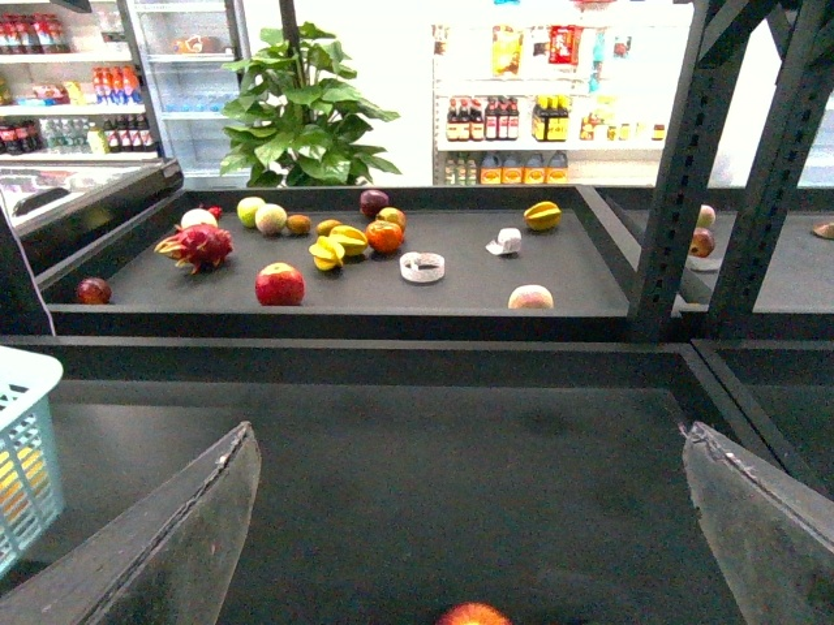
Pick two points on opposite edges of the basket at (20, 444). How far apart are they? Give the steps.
True span: about 19.1 cm
Edge pixels: (31, 352), (31, 544)
Span in the image = 544 - 352 = 192 px
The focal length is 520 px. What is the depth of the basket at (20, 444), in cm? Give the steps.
Distance = focal length * true span / span in the image = 520 * 19.1 / 192 = 51.7 cm
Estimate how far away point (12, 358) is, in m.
0.517
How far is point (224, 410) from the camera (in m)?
0.779
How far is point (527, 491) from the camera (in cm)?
64.5
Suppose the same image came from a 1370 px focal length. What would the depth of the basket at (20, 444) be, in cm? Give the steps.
Distance = focal length * true span / span in the image = 1370 * 19.1 / 192 = 136.3 cm
